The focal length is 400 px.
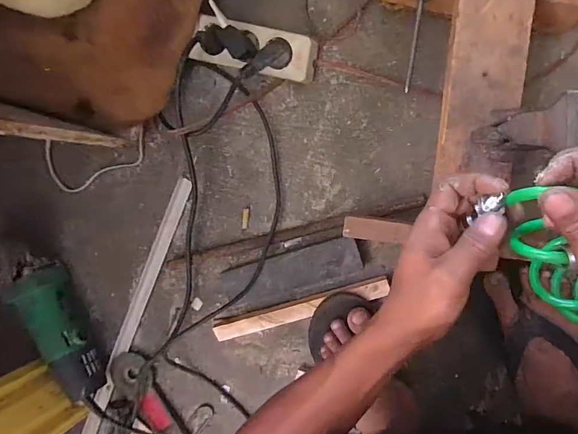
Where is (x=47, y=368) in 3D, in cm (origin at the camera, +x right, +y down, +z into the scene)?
(-33.9, 21.6, 62.8)

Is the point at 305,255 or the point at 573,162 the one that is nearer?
the point at 573,162

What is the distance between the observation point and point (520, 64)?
15.15 inches

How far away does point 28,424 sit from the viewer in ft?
1.948

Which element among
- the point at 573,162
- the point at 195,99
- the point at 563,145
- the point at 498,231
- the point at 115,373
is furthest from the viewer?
the point at 115,373

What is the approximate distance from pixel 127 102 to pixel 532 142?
46.2 centimetres

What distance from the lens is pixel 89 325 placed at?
2.113 feet

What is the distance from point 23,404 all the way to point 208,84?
1.641ft

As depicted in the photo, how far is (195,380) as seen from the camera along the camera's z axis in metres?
0.638

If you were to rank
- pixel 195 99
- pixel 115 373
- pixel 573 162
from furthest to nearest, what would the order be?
pixel 115 373, pixel 195 99, pixel 573 162

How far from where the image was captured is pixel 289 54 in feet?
1.667

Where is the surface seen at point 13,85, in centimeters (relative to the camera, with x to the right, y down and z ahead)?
(-29.5, -14.3, 48.4)

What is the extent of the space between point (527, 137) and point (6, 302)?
2.239 feet

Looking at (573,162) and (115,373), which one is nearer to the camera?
(573,162)

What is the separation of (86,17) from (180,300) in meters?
0.383

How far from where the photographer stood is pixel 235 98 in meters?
0.566

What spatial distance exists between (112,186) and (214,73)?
231 millimetres

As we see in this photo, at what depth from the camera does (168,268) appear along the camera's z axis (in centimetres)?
62.4

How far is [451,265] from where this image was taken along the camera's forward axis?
0.268 metres

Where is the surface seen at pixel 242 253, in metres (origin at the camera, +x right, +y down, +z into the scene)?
(-0.064, 0.054, 0.599)

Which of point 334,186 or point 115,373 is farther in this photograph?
point 115,373

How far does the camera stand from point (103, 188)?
0.643 m

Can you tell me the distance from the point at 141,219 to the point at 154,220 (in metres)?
0.020
